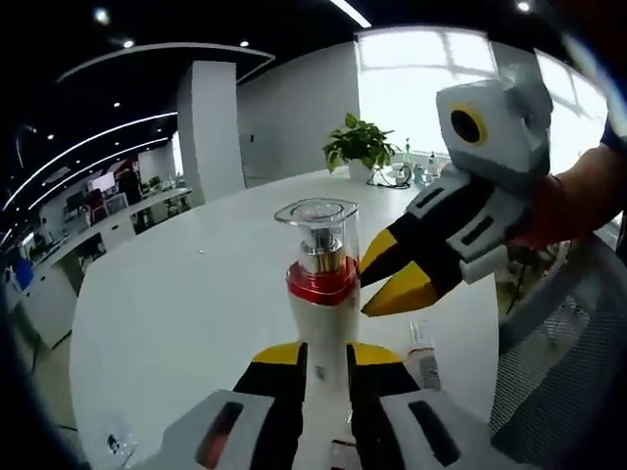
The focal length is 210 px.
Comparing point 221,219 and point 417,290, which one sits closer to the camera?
point 417,290

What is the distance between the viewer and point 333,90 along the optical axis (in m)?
2.065

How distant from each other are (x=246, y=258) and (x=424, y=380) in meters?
0.374

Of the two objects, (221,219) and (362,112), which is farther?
(362,112)

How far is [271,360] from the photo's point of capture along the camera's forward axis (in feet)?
0.261

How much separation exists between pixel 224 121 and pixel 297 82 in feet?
3.749

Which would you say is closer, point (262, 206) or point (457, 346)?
point (457, 346)

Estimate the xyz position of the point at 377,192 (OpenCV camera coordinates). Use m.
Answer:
(0.226, -0.230, 0.823)

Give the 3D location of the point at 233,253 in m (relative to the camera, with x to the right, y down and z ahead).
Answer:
(-0.199, 0.012, 0.428)

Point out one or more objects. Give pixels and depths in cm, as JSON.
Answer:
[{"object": "white table", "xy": [196, 294], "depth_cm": 30.3}, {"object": "white pump bottle", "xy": [321, 294], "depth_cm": 10.9}]

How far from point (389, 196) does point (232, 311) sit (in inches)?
27.30

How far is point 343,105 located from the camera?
2.113 m

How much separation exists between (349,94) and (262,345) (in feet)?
8.884

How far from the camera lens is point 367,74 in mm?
1808

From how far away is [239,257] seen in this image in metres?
0.409

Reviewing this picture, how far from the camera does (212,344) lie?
0.213 metres

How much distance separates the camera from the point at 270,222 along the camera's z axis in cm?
57.4

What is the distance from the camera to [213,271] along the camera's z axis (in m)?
0.364
